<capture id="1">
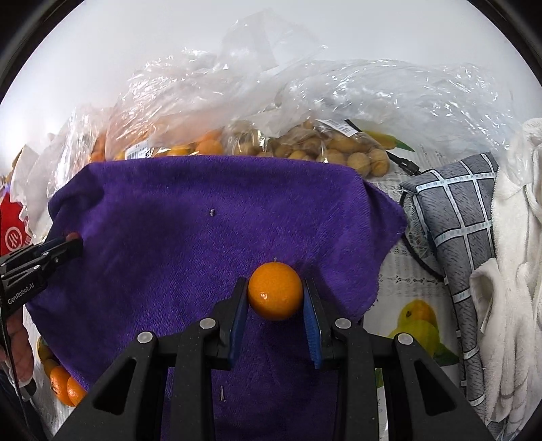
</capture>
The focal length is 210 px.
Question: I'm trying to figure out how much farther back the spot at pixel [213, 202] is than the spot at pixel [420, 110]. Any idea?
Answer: 7.5 cm

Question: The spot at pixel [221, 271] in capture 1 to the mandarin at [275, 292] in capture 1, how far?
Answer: 5.5 cm

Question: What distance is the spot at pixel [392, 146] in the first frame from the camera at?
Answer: 21.0 cm

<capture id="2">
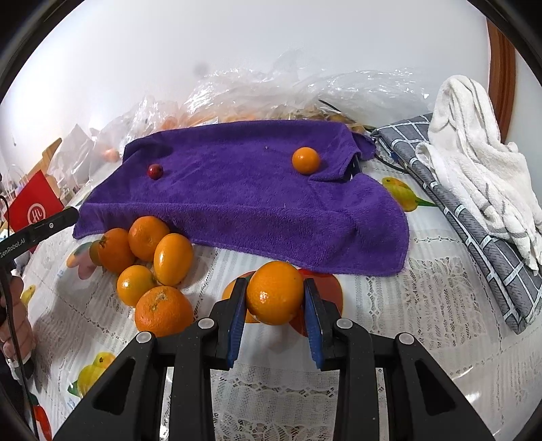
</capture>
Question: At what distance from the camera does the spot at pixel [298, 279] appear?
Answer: 10.8 cm

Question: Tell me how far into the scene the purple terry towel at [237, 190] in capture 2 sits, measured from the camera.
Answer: 21.7 cm

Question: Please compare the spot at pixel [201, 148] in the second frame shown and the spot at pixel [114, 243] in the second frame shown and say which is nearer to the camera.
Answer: the spot at pixel [114, 243] in the second frame shown

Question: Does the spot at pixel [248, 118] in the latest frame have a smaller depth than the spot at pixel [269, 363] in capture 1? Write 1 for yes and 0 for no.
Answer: 0

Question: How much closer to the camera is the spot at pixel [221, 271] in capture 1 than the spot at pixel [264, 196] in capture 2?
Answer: 6.4 cm

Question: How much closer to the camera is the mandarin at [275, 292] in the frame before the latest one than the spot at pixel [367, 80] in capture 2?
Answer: 11.7 cm

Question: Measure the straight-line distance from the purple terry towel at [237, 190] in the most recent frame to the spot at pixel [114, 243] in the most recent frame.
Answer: 13.6 cm

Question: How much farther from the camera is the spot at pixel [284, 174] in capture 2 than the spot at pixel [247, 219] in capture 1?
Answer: 7.0 cm

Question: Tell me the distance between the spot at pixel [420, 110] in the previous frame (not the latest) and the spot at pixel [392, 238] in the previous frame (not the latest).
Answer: 10.0 cm

